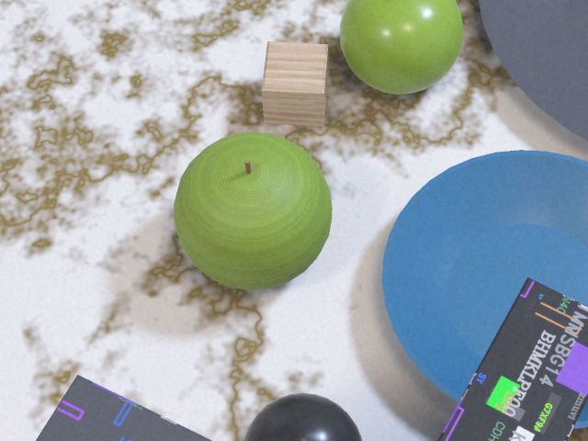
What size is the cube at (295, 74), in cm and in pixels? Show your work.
Actual size ≈ 4.6 cm
Edge pixels: (292, 124), (297, 43)
Size in pixels = √((297 - 292)² + (124 - 43)²) = 81 px
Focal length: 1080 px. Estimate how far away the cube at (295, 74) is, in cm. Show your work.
Depth = focal length · actual size / size in pixels = 1080 · 4.6 / 81 = 61.3 cm
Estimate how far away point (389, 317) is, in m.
0.54
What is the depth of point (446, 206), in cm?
58.2
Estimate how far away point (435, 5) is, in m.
0.59
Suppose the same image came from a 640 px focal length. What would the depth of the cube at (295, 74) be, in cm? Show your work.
Depth = focal length · actual size / size in pixels = 640 · 4.6 / 81 = 36.3 cm
